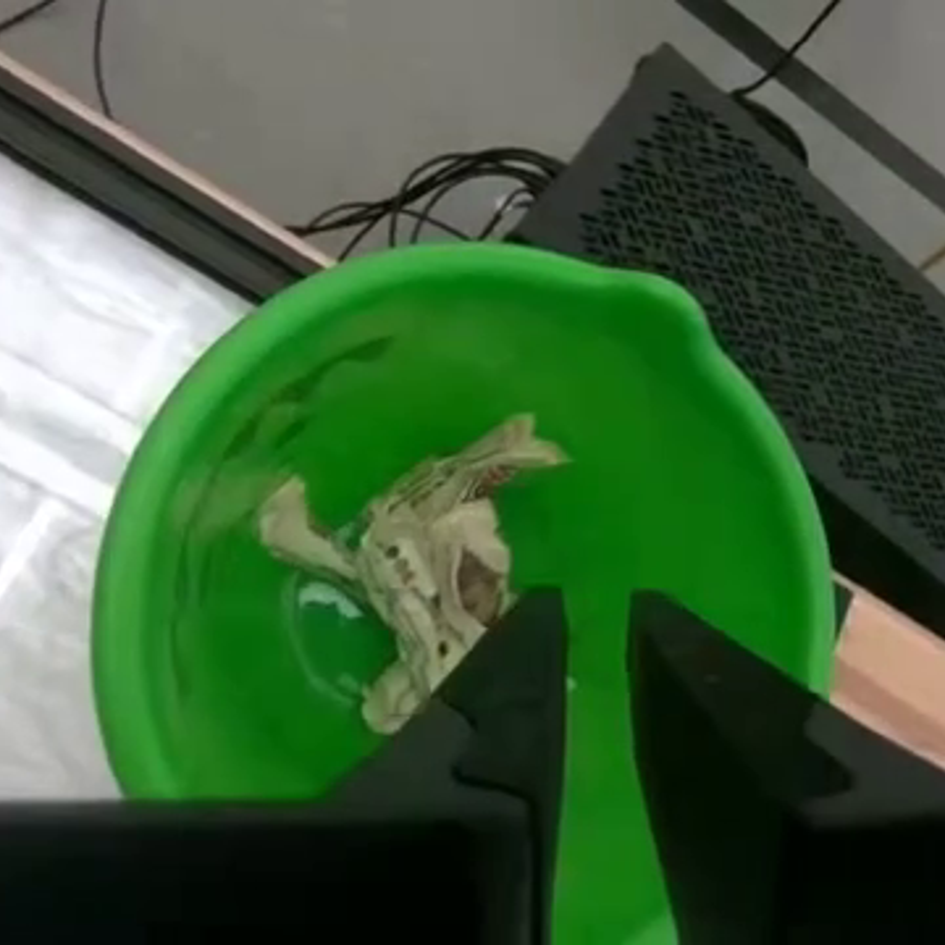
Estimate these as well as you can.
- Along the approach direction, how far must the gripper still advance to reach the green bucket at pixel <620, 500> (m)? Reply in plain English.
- The along-axis distance from the fingertips to the green bucket at pixel <620, 500> works out to 0.155 metres.
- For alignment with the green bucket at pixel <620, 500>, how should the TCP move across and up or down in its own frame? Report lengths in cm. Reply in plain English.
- The alignment correction needed for the green bucket at pixel <620, 500> in the tool frame is 2.2 centimetres to the right and 4.6 centimetres down.
